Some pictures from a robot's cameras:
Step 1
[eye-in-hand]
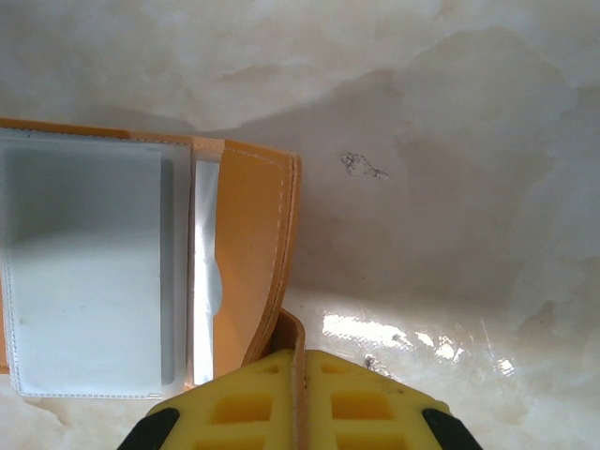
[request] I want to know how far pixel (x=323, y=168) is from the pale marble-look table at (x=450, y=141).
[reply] 4cm.
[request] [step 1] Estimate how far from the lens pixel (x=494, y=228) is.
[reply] 11cm.
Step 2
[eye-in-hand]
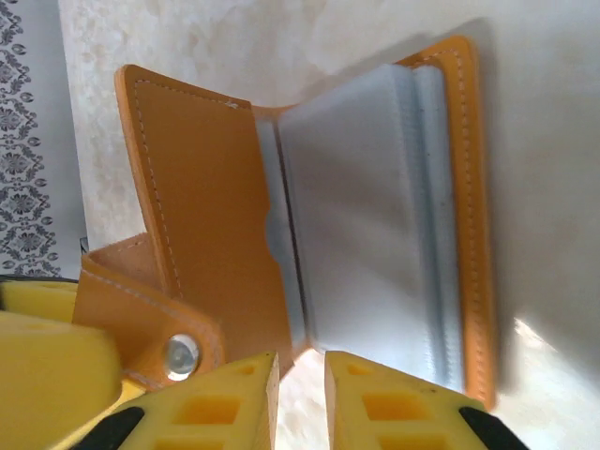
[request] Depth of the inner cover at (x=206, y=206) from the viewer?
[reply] 11cm.
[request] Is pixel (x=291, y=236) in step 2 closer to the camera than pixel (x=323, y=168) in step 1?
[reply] Nope.
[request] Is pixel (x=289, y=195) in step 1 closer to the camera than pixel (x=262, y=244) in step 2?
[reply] Yep.
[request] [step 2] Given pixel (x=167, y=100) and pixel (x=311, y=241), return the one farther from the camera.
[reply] Pixel (x=311, y=241).
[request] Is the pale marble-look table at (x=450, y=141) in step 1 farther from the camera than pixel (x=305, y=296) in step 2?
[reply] Nope.
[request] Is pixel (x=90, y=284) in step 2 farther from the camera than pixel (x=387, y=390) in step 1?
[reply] Yep.
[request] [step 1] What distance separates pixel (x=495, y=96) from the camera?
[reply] 11cm.
